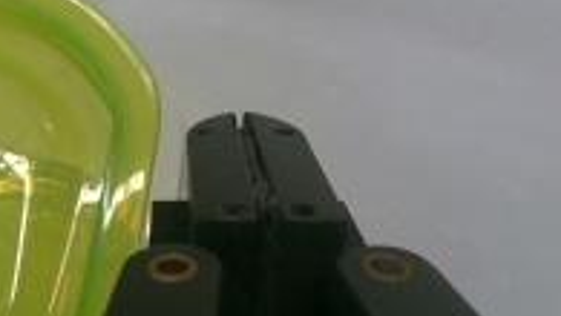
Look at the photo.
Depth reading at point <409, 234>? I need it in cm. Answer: 15.6
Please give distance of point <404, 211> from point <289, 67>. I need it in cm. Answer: 5.0
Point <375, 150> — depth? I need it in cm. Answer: 16.5
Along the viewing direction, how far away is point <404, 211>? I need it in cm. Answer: 15.9
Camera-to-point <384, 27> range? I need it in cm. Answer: 18.0
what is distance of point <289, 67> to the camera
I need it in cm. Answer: 17.6
